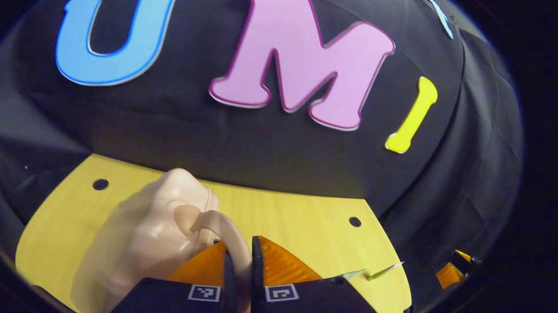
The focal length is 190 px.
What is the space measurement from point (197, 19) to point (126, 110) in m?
0.28

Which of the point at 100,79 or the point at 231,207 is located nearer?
the point at 100,79

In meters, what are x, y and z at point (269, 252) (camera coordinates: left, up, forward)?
(0.003, -0.068, 0.102)

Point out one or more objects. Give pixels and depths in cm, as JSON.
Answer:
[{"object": "suitcase", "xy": [146, 236], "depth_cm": 9.3}]

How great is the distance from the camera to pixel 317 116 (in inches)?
15.95

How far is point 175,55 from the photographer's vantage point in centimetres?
25.3

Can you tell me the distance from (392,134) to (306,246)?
44.4 centimetres

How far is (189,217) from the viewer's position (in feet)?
0.42

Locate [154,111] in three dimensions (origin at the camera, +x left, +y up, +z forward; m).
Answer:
(0.267, 0.112, 0.329)

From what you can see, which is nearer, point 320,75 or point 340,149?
point 320,75

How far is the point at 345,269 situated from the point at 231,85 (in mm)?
606

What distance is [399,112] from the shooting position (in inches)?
17.58

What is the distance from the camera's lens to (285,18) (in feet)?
0.83

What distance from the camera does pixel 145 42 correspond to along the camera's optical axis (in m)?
0.21

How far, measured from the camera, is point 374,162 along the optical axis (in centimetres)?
56.7

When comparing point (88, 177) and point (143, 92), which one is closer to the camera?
point (143, 92)

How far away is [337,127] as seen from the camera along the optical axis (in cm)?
43.5

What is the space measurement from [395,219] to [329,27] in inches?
39.32
